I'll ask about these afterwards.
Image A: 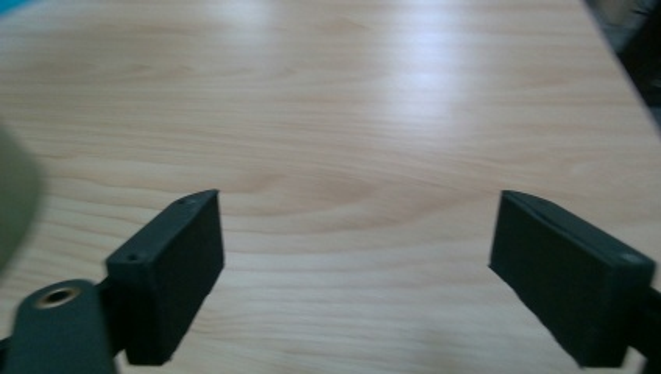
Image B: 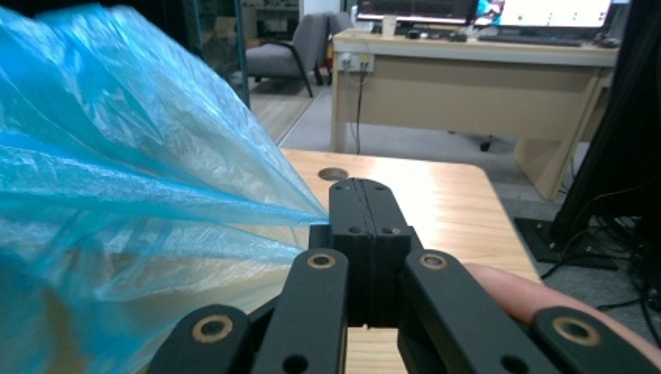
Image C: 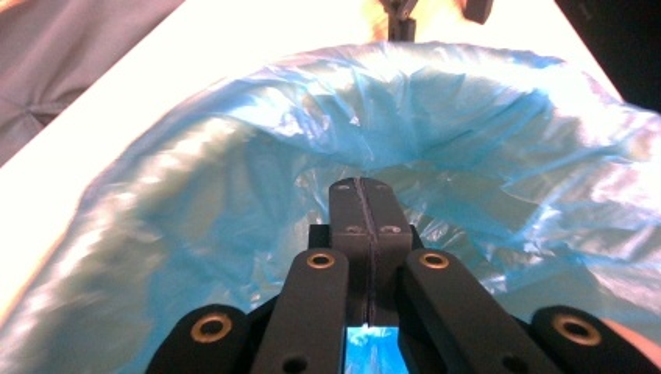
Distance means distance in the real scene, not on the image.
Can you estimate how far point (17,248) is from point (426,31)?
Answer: About 0.365 m apart.
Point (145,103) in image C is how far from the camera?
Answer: The camera is 0.242 m from point (145,103) in image C.
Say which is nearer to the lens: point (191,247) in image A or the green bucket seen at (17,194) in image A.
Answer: Point (191,247) in image A is closer to the camera.
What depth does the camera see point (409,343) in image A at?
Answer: Approximately 0.129 m.
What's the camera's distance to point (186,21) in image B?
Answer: Close to 1.413 m.
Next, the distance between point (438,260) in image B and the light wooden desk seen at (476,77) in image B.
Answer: Around 1.729 m, point to point.
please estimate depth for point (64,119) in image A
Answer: The camera is 0.232 m from point (64,119) in image A.
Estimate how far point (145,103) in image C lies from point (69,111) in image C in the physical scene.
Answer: Straight line: 0.047 m.
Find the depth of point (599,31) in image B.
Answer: It's 1.650 m away.
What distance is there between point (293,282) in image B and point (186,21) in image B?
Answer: About 1.634 m, straight-line.
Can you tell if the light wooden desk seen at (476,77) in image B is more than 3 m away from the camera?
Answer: nope
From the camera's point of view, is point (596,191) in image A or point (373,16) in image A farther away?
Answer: It's point (373,16) in image A.
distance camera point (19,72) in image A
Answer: Point (19,72) in image A sits about 0.276 m away.
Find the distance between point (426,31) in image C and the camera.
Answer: Roughly 0.325 m from the viewpoint.
